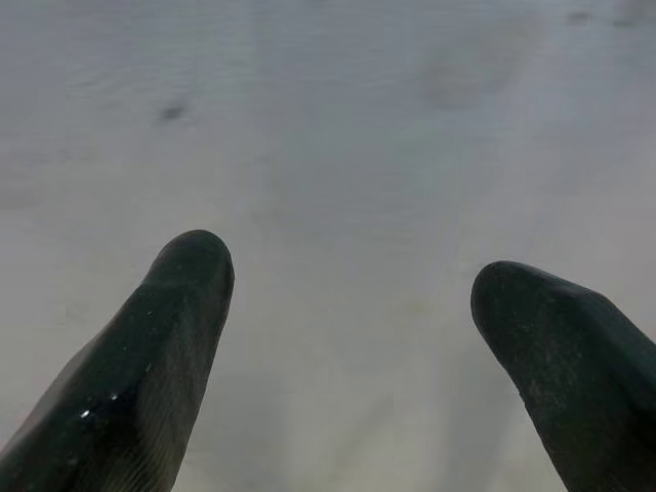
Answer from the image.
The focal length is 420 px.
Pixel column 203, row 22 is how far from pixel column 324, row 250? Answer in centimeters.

15.1 cm.

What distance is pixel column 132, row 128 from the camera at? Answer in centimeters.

21.2 cm.

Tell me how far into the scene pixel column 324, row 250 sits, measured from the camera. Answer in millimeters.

282 mm.

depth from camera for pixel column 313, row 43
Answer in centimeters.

21.1 cm.

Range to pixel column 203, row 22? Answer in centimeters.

19.4 cm.

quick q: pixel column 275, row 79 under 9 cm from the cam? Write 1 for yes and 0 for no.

0

